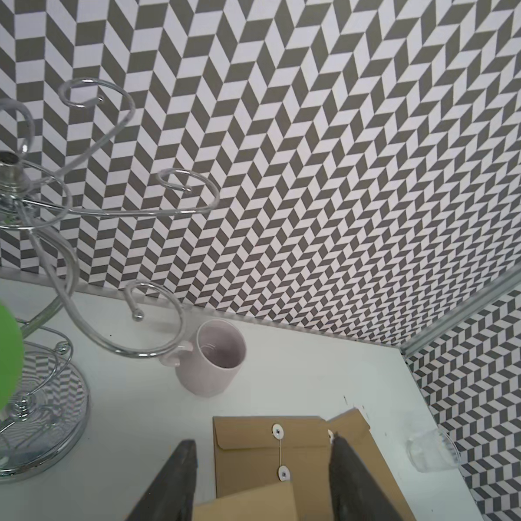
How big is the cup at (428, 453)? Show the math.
Actual size ≈ 9.9 cm
Opposite edges: (410, 460), (454, 445)
Apparent size = √((454 − 410)² + (460 − 445)²) = 46 px
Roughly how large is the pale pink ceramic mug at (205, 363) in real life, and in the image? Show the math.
Actual size ≈ 13.1 cm
Opposite edges: (181, 383), (241, 334)
Apparent size = √((241 − 181)² + (383 − 334)²) = 77 px
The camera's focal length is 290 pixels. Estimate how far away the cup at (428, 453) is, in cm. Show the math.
Distance = focal length × actual size ÷ apparent size = 290 × 9.9 ÷ 46 = 62.4 cm
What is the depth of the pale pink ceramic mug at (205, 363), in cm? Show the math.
Distance = focal length × actual size ÷ apparent size = 290 × 13.1 ÷ 77 = 49.3 cm
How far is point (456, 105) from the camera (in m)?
0.404
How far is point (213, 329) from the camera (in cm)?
53.8
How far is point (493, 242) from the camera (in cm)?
63.2
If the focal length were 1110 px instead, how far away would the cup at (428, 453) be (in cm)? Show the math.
Distance = focal length × actual size ÷ apparent size = 1110 × 9.9 ÷ 46 = 238.9 cm
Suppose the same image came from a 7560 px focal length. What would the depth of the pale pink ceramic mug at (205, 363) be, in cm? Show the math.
Distance = focal length × actual size ÷ apparent size = 7560 × 13.1 ÷ 77 = 1286.2 cm
